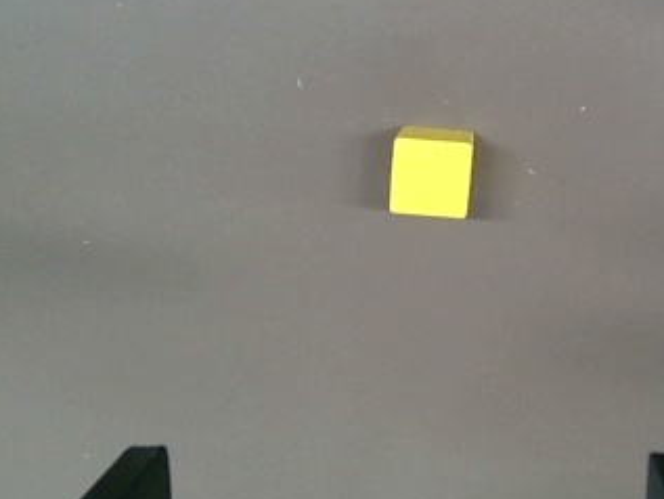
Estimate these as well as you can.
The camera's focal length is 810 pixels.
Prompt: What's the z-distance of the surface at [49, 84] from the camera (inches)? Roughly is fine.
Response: 23 inches

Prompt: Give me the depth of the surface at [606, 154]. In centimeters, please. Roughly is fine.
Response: 53 centimeters

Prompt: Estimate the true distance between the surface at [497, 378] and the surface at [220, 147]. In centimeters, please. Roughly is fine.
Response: 26 centimeters

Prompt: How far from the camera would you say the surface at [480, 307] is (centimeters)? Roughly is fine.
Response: 58 centimeters

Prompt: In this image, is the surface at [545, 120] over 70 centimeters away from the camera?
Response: No

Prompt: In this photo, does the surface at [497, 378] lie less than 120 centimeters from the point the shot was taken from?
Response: Yes

